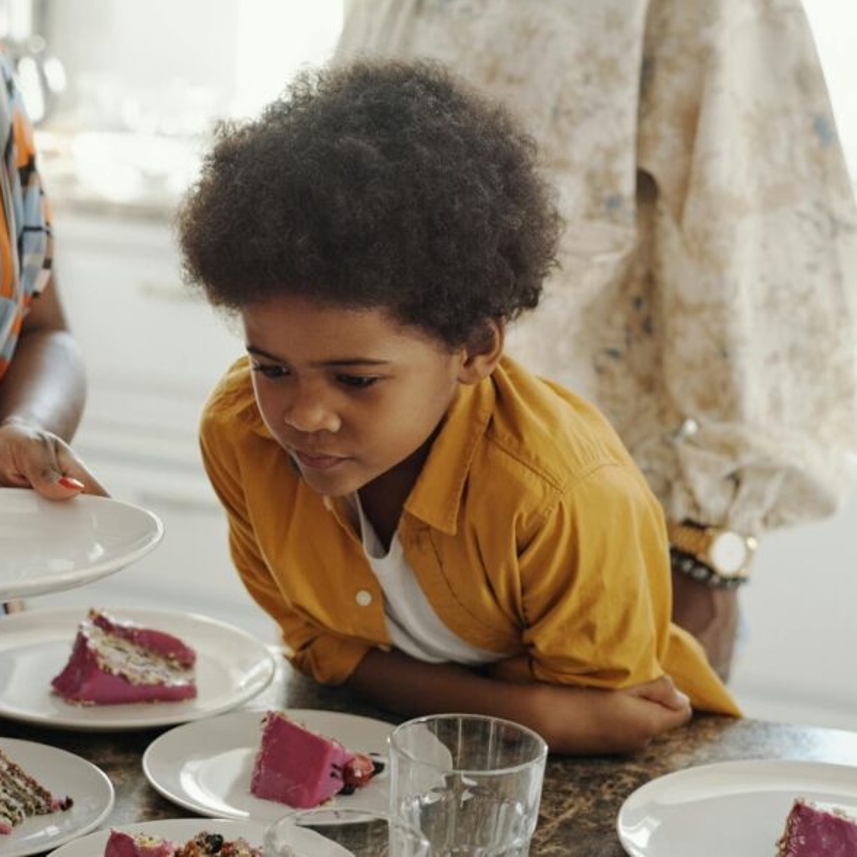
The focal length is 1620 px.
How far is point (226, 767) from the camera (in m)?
1.26
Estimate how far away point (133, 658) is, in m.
1.38
